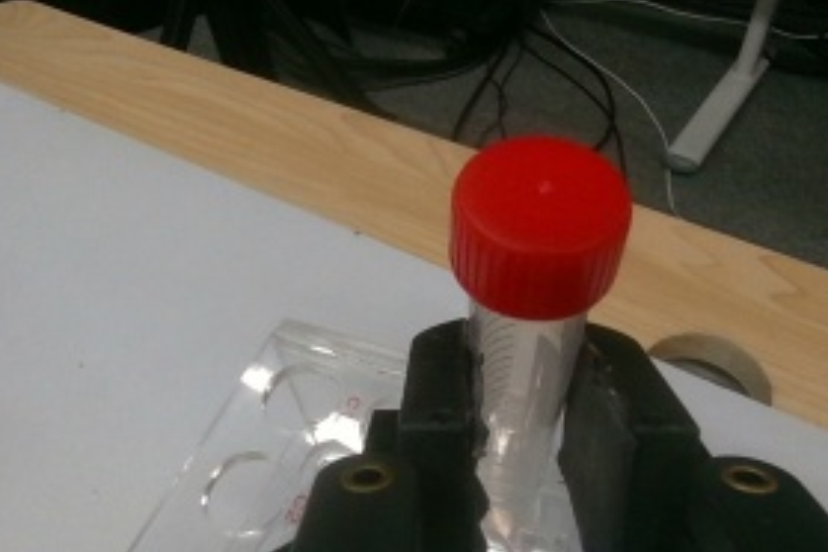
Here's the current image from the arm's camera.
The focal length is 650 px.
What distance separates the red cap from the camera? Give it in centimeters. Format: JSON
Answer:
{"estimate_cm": 6}
